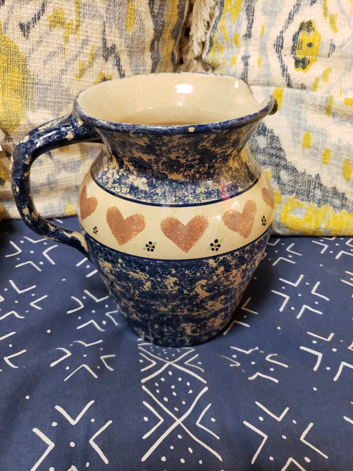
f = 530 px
### Is the ceramic pitcher near 164,197's width under 13 cm? True or false?
False.

### Which is farther from the spot the photo was taken from, the pitcher handle or the pitcher rim? Reply in plain English.
I'd go with the pitcher handle.

### Estimate how far from the lens the ceramic pitcher near 164,197 is. Reply in plain English.
Its depth is about 39.8 cm.

### Determine the length of the pitcher rim. Reply in plain English.
close to 13.8 cm

